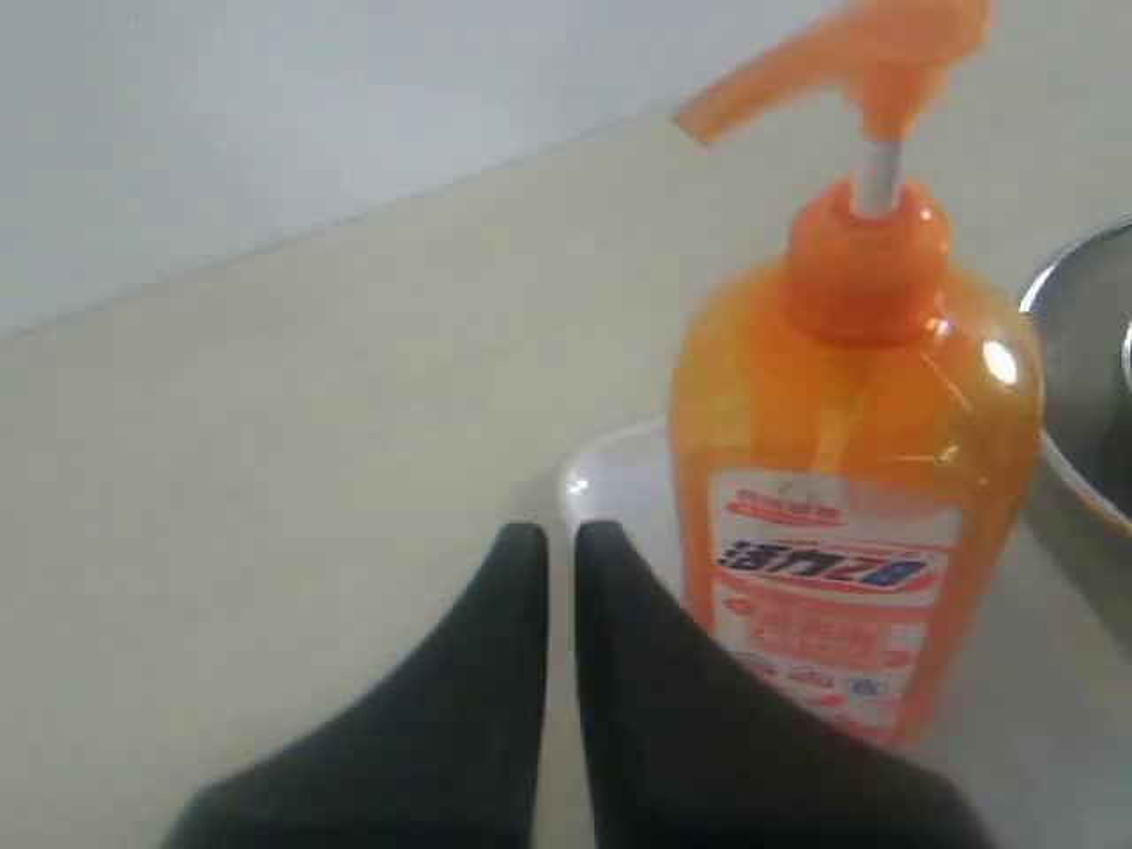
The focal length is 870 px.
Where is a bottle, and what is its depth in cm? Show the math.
Pixel: (855, 416)
Edges: (676, 372), (1040, 372)
Size in the image = 1040 − 676 = 364 px
Real size ≈ 9.0 cm
Depth = focal length × real size / size in the image = 870 × 9.0 / 364 = 21.5 cm
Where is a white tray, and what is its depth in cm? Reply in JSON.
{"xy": [1032, 724], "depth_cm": 33.6}
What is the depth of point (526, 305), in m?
0.547
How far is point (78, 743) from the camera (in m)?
0.395
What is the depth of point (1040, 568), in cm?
37.4
